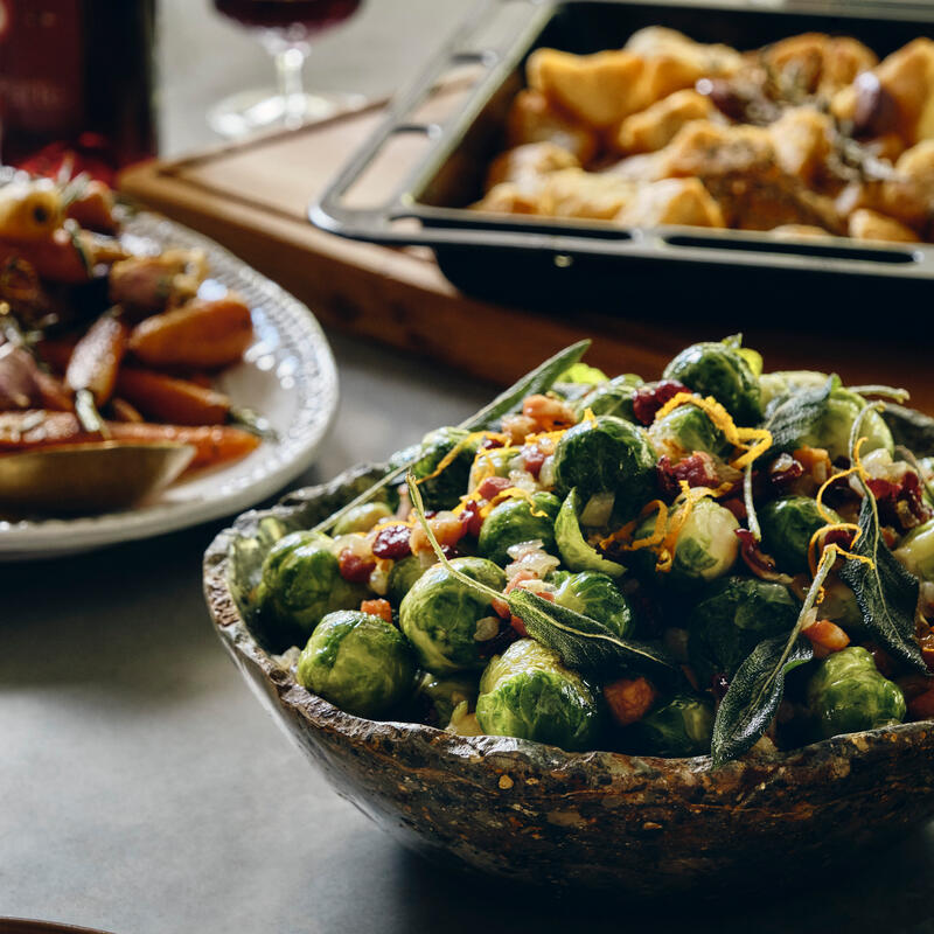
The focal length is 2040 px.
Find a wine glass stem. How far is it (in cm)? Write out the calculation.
Pixel: (291, 84)
Edges: (288, 48), (294, 126)
Span in pixels = √((294 − 288)² + (126 − 48)²) = 78 px
Actual span ≈ 5.0 cm
Depth = focal length × actual span / span in pixels = 2040 × 5.0 / 78 = 130.8 cm
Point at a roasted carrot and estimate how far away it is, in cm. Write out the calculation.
Pixel: (195, 334)
Edges: (130, 347), (252, 325)
Span in pixels = √((252 − 130)² + (347 − 325)²) = 124 px
Actual span ≈ 5.2 cm
Depth = focal length × actual span / span in pixels = 2040 × 5.2 / 124 = 85.5 cm
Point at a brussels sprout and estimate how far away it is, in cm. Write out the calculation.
Pixel: (537, 698)
Edges: (483, 671), (598, 730)
Span in pixels = √((598 − 483)² + (730 − 671)²) = 129 px
Actual span ≈ 3.3 cm
Depth = focal length × actual span / span in pixels = 2040 × 3.3 / 129 = 52.2 cm
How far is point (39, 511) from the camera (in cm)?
73.6
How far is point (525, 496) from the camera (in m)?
0.576
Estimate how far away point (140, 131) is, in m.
1.104
